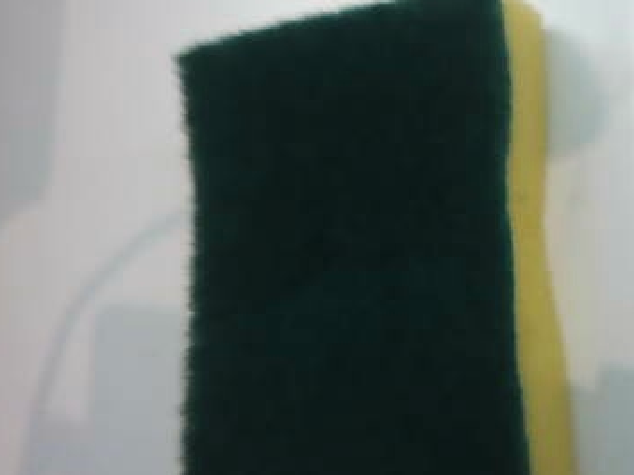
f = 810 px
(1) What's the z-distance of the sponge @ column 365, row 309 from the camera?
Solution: It's about 0.147 m away.
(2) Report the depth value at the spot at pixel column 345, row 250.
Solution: Maybe 0.150 m.
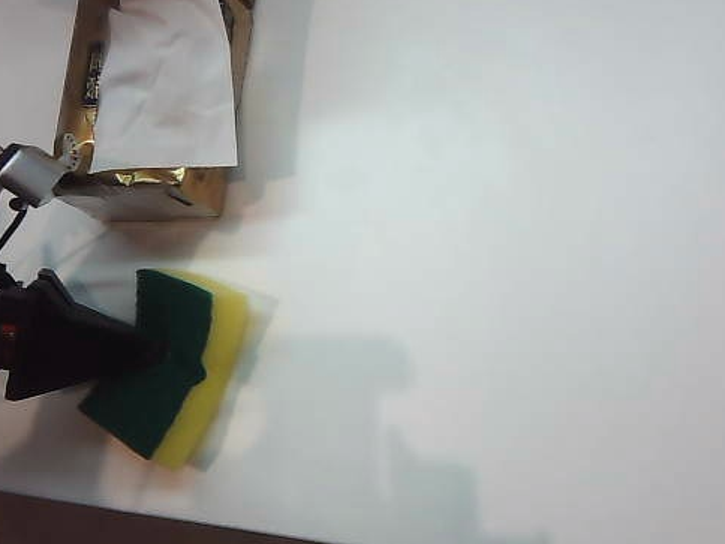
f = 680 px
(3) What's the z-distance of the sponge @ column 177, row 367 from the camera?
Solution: It's about 0.381 m away.
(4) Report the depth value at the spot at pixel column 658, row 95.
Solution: Maybe 0.325 m.
